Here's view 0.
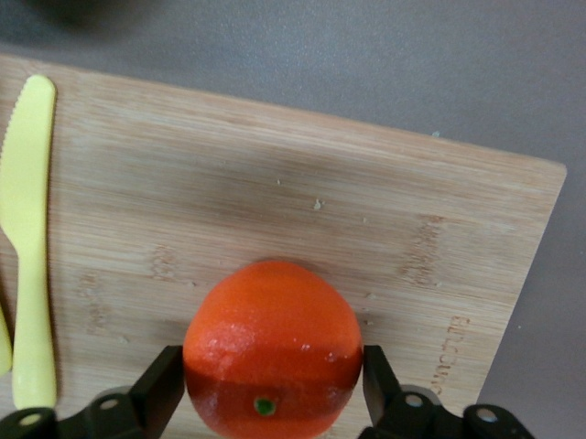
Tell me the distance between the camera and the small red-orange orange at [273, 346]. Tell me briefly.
4.9 in from the camera.
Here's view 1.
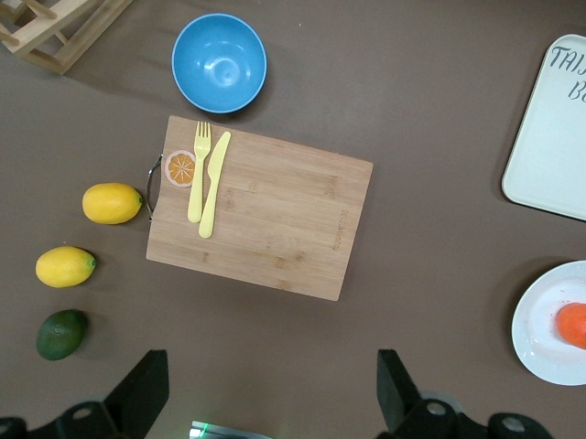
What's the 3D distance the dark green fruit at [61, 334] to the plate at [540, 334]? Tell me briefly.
31.6 in or so.
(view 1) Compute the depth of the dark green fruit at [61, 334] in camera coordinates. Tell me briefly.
Looks like 22.1 in.
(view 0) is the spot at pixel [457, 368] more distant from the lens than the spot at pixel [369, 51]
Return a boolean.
True
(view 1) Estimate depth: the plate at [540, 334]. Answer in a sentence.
It's 24.2 in away.
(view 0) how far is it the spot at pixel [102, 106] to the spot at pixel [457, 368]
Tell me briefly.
Straight line: 8.6 in.
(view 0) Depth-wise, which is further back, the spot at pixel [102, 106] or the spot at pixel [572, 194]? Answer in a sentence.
The spot at pixel [572, 194] is more distant.
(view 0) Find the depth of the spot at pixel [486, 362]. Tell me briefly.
7.5 in or so.
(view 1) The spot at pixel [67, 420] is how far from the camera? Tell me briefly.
Estimated at 4.0 in.
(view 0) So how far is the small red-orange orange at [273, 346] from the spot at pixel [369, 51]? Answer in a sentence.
It comes to 5.2 in.
